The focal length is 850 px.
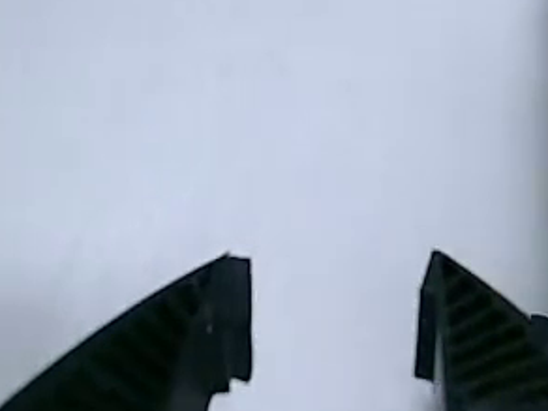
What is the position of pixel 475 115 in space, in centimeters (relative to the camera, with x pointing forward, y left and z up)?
(26.5, -6.4, 2.8)

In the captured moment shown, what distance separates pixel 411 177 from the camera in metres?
0.250

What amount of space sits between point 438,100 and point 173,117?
0.277 ft

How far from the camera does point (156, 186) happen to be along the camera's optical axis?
0.246 meters

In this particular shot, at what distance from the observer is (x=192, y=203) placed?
9.54 inches

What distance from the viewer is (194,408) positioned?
0.114 meters

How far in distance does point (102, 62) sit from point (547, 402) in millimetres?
211

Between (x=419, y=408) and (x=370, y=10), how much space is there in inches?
5.78

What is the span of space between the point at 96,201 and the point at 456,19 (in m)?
0.140

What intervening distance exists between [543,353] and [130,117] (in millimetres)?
180

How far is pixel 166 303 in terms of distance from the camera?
0.121 meters

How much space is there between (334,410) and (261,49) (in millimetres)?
127

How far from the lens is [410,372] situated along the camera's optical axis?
0.212m

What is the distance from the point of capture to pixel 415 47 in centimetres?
28.3

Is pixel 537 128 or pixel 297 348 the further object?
pixel 537 128

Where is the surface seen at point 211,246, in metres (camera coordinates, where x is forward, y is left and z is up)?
(0.234, 0.017, -0.011)

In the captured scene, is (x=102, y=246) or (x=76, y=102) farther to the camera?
(x=76, y=102)

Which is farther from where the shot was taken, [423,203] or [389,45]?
[389,45]

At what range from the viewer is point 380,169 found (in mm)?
251

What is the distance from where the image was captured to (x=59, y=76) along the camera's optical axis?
27.3cm

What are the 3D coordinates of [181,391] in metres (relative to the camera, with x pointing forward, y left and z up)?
(0.107, 0.011, -0.023)
